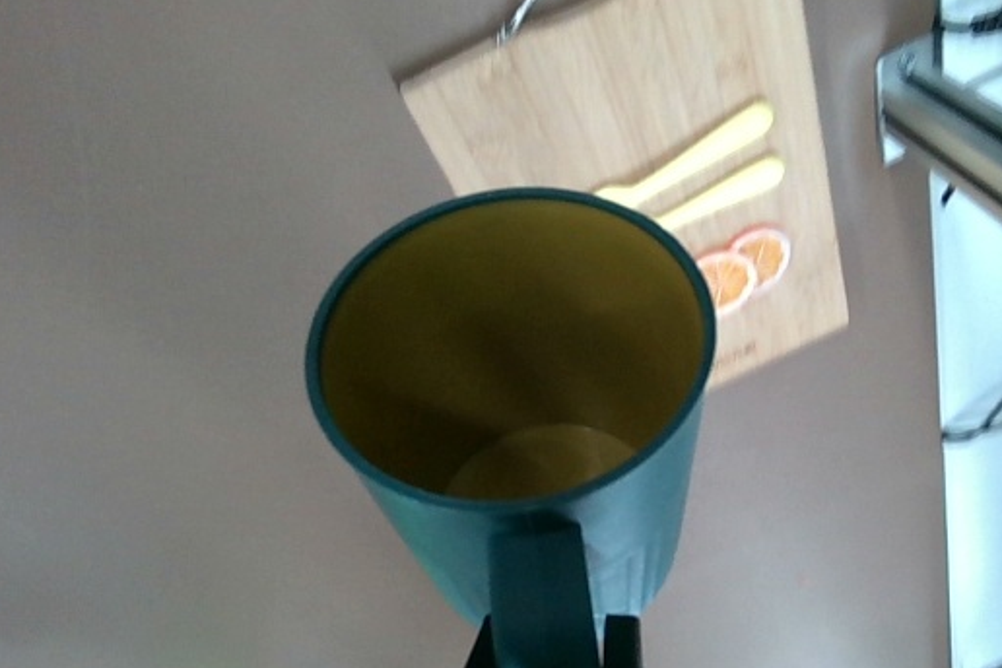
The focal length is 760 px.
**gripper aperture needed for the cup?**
approx. 0.074 m

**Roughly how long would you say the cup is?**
approx. 0.104 m

